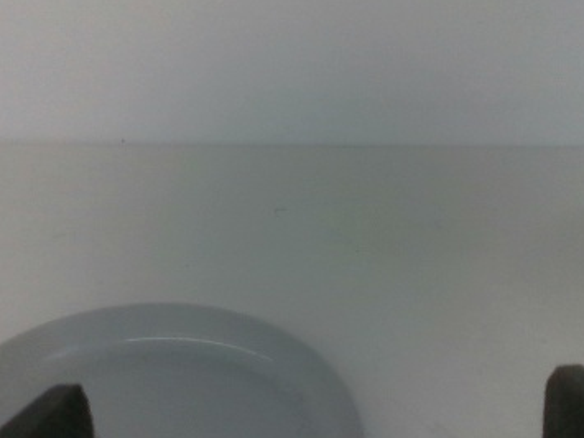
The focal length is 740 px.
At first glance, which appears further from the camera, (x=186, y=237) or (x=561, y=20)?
(x=561, y=20)

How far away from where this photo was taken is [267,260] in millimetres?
473

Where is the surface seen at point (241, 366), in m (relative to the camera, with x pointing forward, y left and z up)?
(0.374, 0.026, -0.074)

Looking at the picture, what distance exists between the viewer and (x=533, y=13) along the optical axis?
0.60 metres

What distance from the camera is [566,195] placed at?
1.928 ft

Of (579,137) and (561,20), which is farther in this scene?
(579,137)

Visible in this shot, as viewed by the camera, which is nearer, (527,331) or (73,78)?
(527,331)

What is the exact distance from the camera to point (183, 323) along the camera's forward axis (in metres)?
0.39

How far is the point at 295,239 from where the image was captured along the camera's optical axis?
500mm

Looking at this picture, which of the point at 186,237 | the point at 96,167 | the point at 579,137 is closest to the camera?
the point at 186,237

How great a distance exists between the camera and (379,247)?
495 millimetres

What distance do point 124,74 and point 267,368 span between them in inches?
12.71

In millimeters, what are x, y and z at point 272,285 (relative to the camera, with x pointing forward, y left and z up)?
(446, 12, -40)

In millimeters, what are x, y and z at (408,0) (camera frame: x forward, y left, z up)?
(588, -92, 171)

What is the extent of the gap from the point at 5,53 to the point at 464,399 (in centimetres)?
43.8

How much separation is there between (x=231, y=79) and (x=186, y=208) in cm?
13.1

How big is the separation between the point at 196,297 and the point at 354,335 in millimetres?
95

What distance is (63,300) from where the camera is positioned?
0.42 m

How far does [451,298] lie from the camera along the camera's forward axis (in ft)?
1.45

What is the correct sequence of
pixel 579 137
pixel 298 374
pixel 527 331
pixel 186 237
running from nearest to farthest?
pixel 298 374 → pixel 527 331 → pixel 186 237 → pixel 579 137

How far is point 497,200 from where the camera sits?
574mm

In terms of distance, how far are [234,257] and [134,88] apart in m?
0.21

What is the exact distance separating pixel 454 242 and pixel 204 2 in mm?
264
